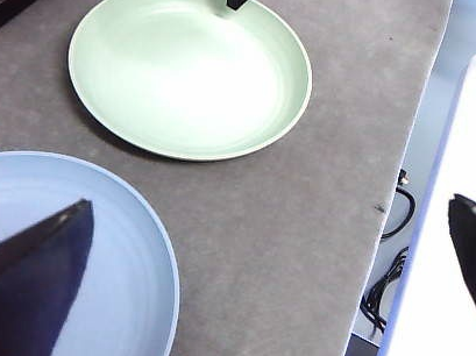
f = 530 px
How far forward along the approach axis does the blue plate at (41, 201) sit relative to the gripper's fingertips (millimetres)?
205 millimetres.
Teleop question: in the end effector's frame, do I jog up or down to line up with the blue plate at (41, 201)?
Down.
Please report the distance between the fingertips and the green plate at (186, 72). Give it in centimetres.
35.1 centimetres.
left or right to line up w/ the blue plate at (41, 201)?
Left.
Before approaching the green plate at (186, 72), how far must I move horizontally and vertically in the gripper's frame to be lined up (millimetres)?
Left by 75 millimetres and down by 62 millimetres.
